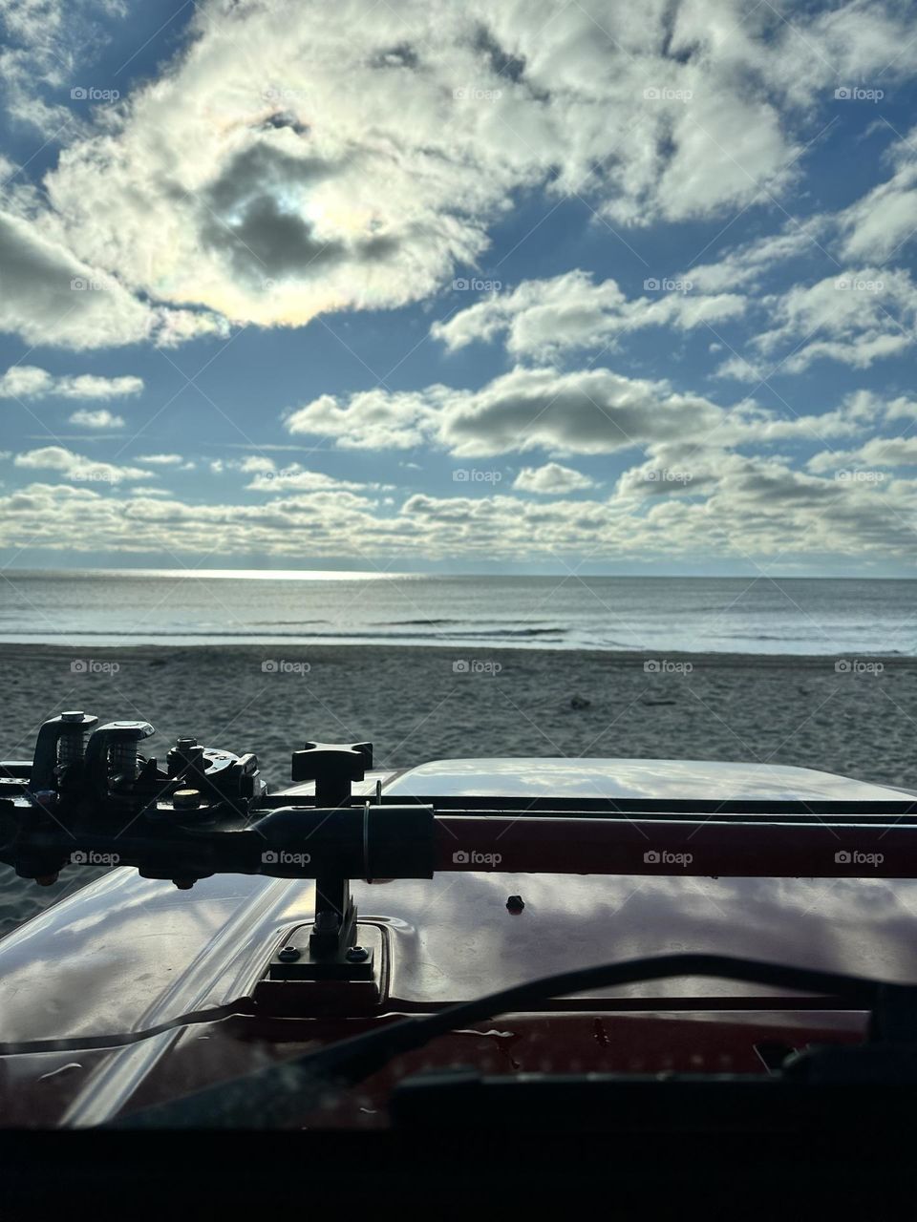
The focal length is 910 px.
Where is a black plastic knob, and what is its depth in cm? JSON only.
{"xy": [331, 769], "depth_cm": 69.6}
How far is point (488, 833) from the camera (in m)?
0.671
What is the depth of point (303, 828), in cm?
62.9
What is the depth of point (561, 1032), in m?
0.578
